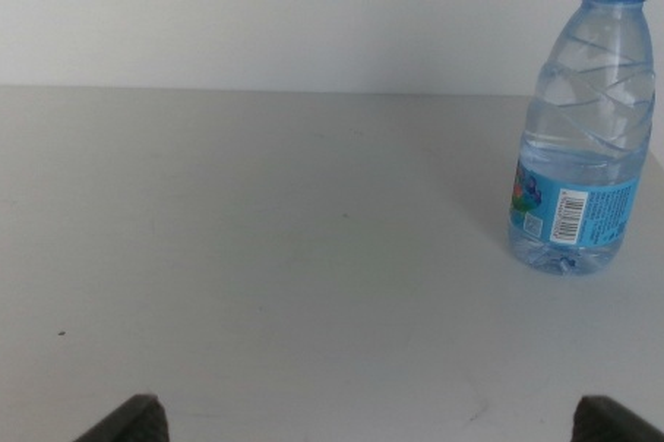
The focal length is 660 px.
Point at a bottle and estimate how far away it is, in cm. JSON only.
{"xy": [590, 111], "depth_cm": 32.9}
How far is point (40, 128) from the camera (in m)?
0.561
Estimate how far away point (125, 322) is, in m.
0.365
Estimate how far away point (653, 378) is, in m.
0.333
